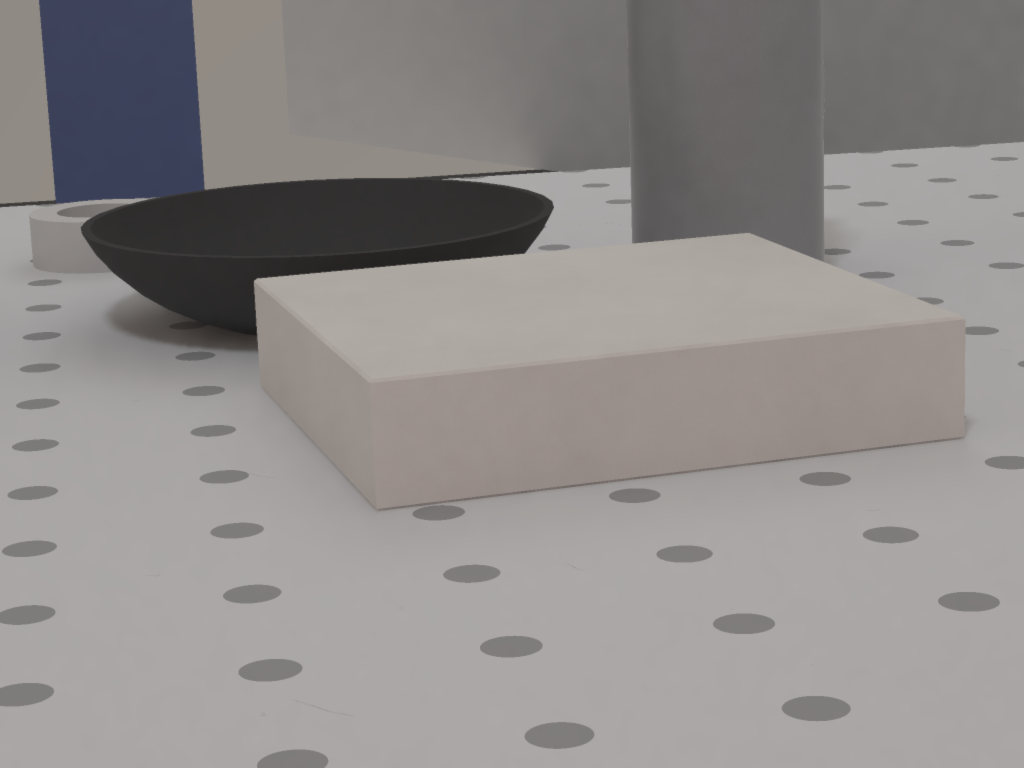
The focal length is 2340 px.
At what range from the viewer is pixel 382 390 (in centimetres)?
54.0

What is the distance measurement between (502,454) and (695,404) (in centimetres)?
4.9

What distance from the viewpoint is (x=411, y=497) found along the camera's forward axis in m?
0.547

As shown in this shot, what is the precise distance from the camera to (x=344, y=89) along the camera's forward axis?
600.6 centimetres

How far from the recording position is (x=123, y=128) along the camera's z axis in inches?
153.21

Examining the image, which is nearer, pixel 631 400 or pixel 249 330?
pixel 631 400

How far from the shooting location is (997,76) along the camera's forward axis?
436.8 cm

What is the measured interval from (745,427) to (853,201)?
15.62 inches

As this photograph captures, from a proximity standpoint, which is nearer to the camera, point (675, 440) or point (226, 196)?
point (675, 440)

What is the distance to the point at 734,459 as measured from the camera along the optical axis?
0.570 m

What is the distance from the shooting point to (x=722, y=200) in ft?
2.495

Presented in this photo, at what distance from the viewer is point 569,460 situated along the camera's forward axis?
557 mm

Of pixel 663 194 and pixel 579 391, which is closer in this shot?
pixel 579 391

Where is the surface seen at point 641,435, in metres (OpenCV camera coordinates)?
(0.031, 0.012, 0.562)

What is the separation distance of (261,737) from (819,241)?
0.412 metres

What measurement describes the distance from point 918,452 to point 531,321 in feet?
0.335

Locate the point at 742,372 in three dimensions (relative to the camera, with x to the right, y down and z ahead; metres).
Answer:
(0.056, -0.003, 0.566)

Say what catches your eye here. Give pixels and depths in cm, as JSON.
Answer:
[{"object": "box", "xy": [602, 366], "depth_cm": 55.5}, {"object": "mug", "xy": [727, 120], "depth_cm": 75.4}]
